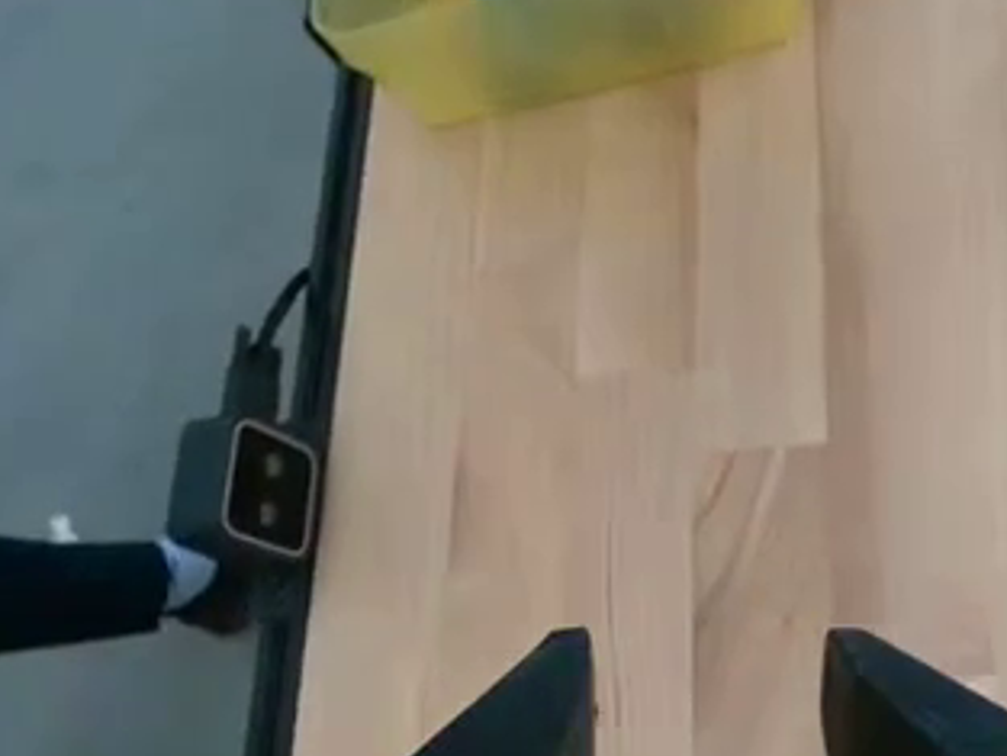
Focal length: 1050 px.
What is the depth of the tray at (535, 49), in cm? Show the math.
Real size ≈ 18.7 cm
Edge pixels: (310, 14), (802, 14)
Apparent size = 802 - 310 = 492 px
Distance from the camera = focal length · real size / apparent size = 1050 · 18.7 / 492 = 39.9 cm
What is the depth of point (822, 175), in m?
0.381
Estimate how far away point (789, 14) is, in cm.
39.4
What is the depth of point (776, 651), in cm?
33.4
